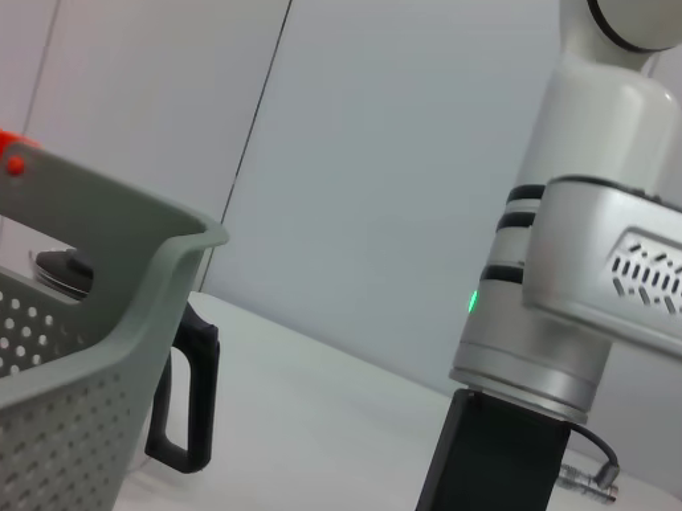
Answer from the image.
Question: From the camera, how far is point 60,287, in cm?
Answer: Somewhere near 45.8 centimetres.

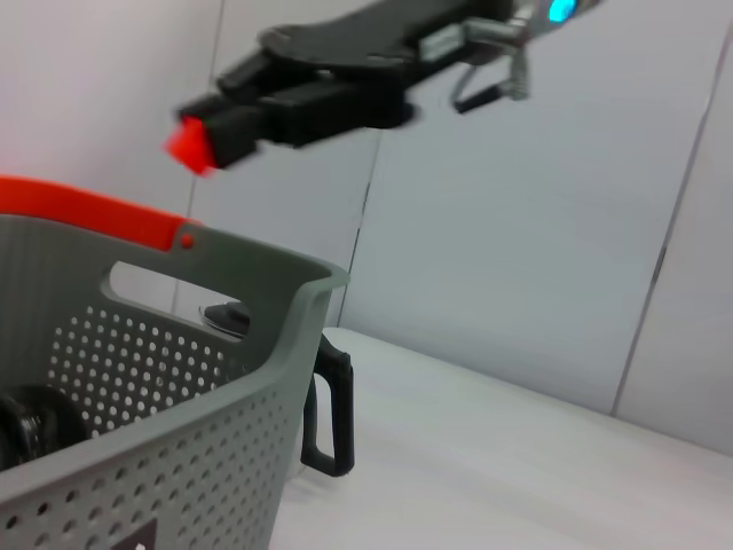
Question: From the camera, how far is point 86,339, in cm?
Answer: Somewhere near 46.3 centimetres.

